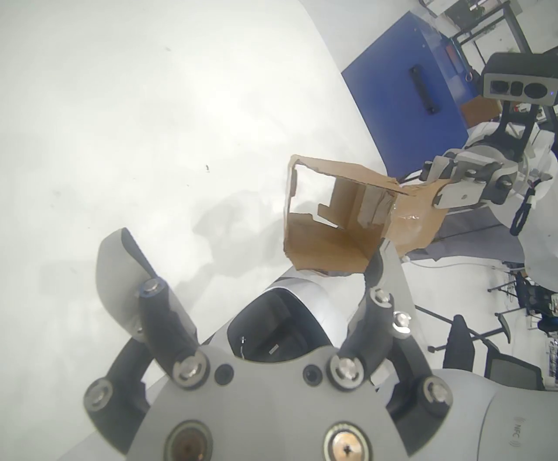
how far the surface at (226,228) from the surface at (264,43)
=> 42.8 cm
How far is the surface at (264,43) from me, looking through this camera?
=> 44.2 cm
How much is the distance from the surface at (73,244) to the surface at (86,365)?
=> 13.2 cm
